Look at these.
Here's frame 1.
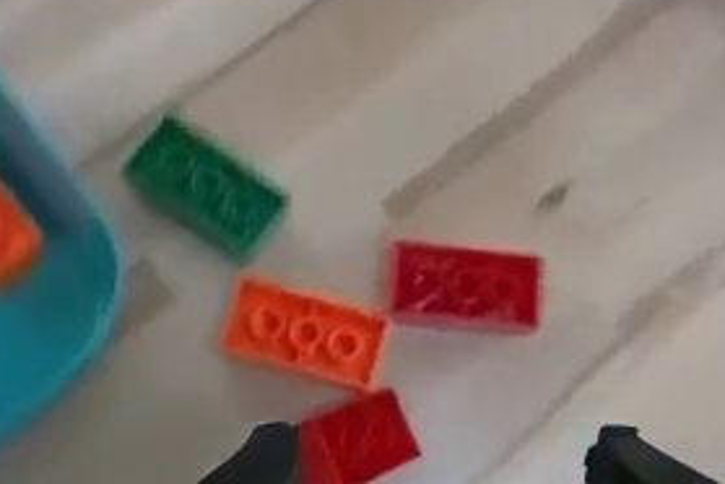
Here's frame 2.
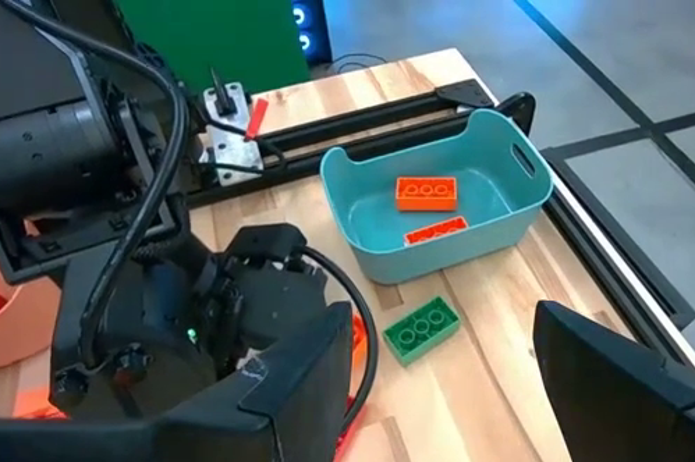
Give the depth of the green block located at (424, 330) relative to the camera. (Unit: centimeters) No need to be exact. Around 41 cm
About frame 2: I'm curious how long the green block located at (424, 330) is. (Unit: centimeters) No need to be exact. Around 7 cm
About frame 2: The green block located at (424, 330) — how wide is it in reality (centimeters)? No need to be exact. Around 4 cm
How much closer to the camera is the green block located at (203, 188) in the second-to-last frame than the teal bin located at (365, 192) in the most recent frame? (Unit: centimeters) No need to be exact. 16 cm
